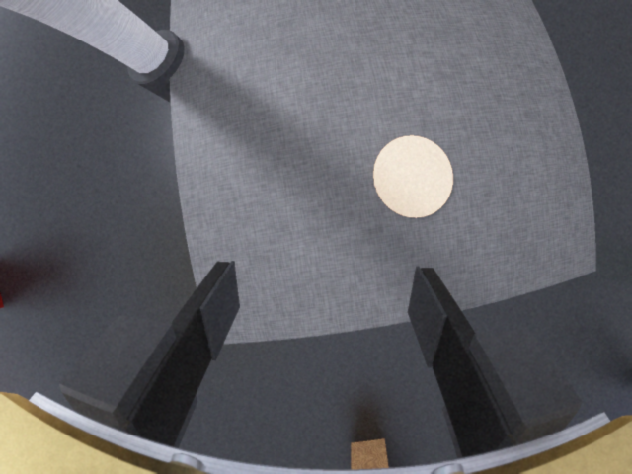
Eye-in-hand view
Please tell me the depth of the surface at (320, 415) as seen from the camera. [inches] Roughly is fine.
Around 51 inches.
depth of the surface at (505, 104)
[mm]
Around 298 millimetres.
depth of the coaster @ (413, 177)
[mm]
Around 315 millimetres.
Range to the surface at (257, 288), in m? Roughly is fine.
Around 0.35 metres.
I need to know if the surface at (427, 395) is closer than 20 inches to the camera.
No.
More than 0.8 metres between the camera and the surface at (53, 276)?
Yes.
